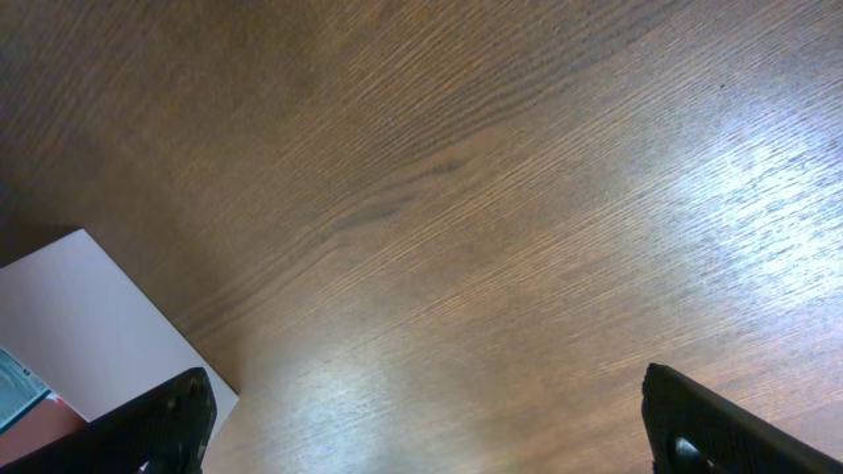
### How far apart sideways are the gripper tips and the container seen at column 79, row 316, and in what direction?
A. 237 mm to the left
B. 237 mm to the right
A. 237 mm to the left

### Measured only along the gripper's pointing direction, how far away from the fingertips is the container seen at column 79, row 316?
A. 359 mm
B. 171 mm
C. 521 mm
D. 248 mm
B. 171 mm

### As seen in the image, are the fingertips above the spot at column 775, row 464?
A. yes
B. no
A. yes

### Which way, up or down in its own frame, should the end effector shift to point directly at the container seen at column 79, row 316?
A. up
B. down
B. down

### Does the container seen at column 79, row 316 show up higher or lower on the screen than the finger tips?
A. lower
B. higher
B. higher

